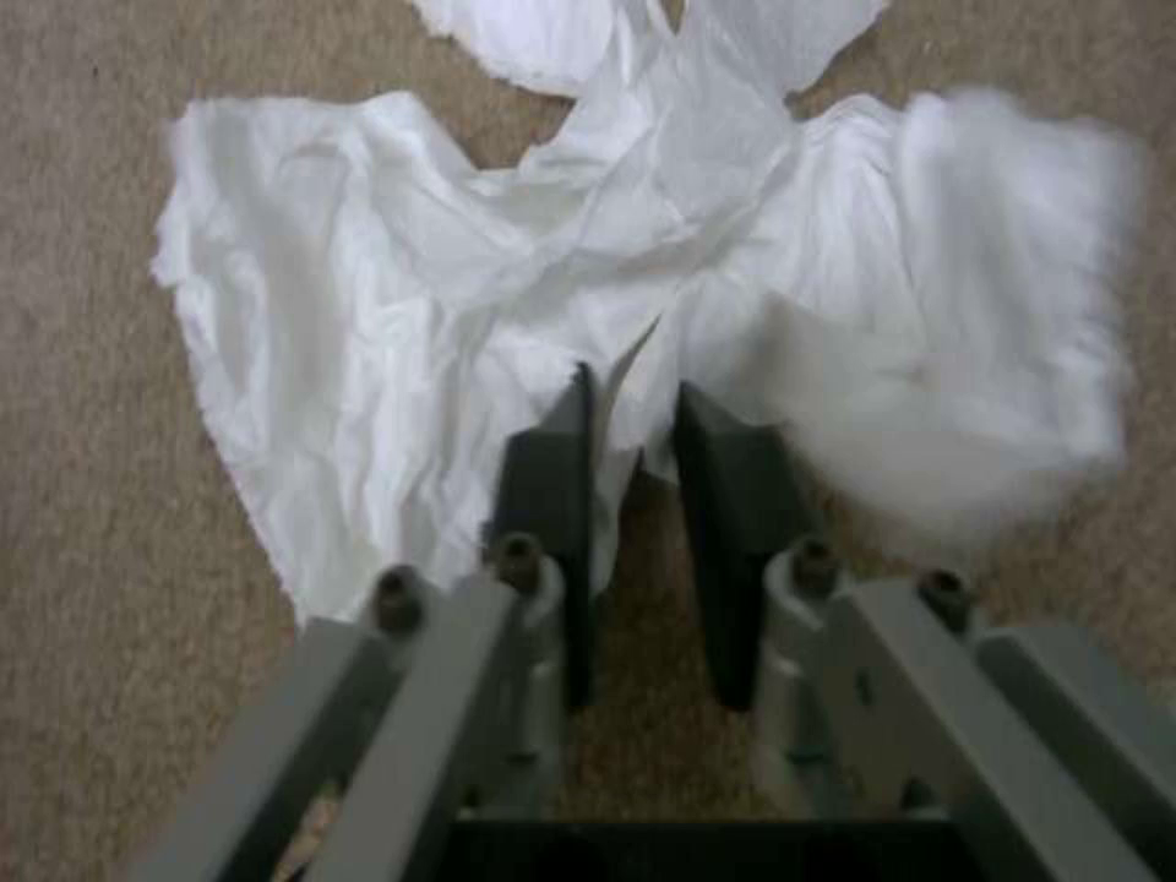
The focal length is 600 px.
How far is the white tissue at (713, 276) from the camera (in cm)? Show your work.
Physical size ≈ 21.1 cm
Opposite edges: (181, 330), (1132, 235)
Size in pixels = √((1132 - 181)² + (330 - 235)²) = 956 px
Depth = focal length · physical size / size in pixels = 600 · 21.1 / 956 = 13.2 cm
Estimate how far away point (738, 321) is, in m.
0.125
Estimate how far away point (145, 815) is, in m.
0.120
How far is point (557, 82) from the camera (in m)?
0.148
